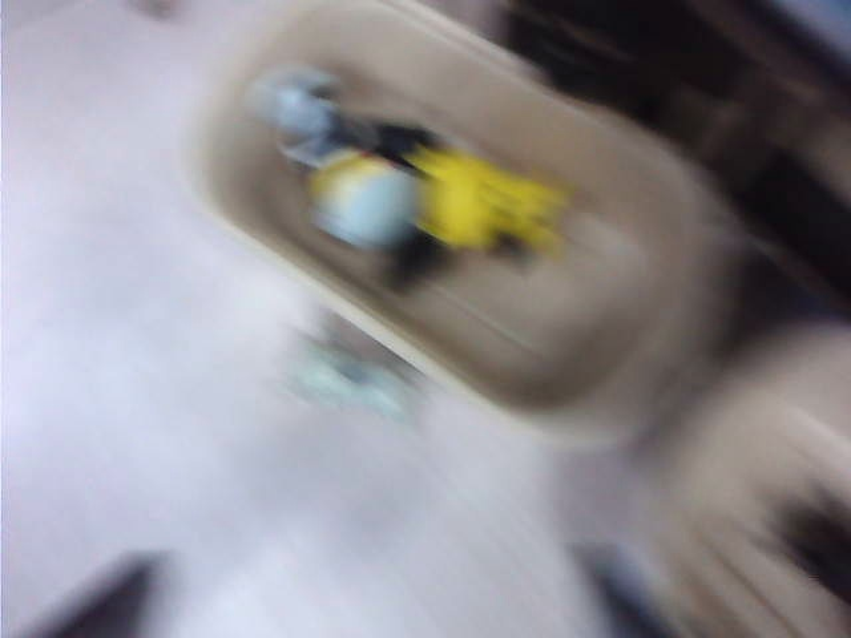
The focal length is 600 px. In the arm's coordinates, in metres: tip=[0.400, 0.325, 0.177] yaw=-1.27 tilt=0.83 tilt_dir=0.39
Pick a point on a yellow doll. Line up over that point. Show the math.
Yellow doll: at (486, 205)
Where the gripper would land: (447, 515)
Gap right in the picture ≈ 0.016 m
Gap up in the picture ≈ 0.111 m
Picture right, in the arm's axes = (cos(yaw), sin(yaw)) = (cos(-1.27), sin(-1.27)) = (0.296, -0.955)
Picture up, in the arm's axes = (-sin(yaw), cos(yaw)) = (0.955, 0.296)
Move = gap right * picture right + gap up * picture up = 0.016 * (0.296, -0.955) + 0.111 * (0.955, 0.296) = (0.111, 0.018) m
New position = tip + move = (0.400, 0.325) + (0.111, 0.018) = (0.511, 0.343) m
Distance to move = sqrt(0.111^2 + 0.018^2) = 0.112 m
Lined up to begin with (within 0.02 m)? 0.112 >= 0.02, so no
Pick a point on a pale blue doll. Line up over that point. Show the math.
Pale blue doll: at (364, 200)
Where the gripper would land: (447, 515)
Gap right in the picture ≈ -0.029 m
Gap up in the picture ≈ 0.113 m
Picture right, in the arm's axes = (cos(yaw), sin(yaw)) = (cos(-1.27), sin(-1.27)) = (0.296, -0.955)
Picture up, in the arm's axes = (-sin(yaw), cos(yaw)) = (0.955, 0.296)
Move = gap right * picture right + gap up * picture up = -0.029 * (0.296, -0.955) + 0.113 * (0.955, 0.296) = (0.099, 0.061) m
New position = tip + move = (0.400, 0.325) + (0.099, 0.061) = (0.499, 0.386) m
Distance to move = sqrt(0.099^2 + 0.061^2) = 0.116 m
Lined up to begin with (within 0.02 m)? 0.116 >= 0.02, so no
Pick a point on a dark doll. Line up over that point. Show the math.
Dark doll: at (399, 141)
Where the gripper would land: (447, 515)
Gap right in the picture ≈ -0.017 m
Gap up in the picture ≈ 0.138 m
Picture right, in the arm's axes = (cos(yaw), sin(yaw)) = (cos(-1.27), sin(-1.27)) = (0.296, -0.955)
Picture up, in the arm's axes = (-sin(yaw), cos(yaw)) = (0.955, 0.296)
Move = gap right * picture right + gap up * picture up = -0.017 * (0.296, -0.955) + 0.138 * (0.955, 0.296) = (0.127, 0.057) m
New position = tip + move = (0.400, 0.325) + (0.127, 0.057) = (0.527, 0.382) m
Distance to move = sqrt(0.127^2 + 0.057^2) = 0.139 m
Lined up to begin with (within 0.02 m)? 0.139 >= 0.02, so no
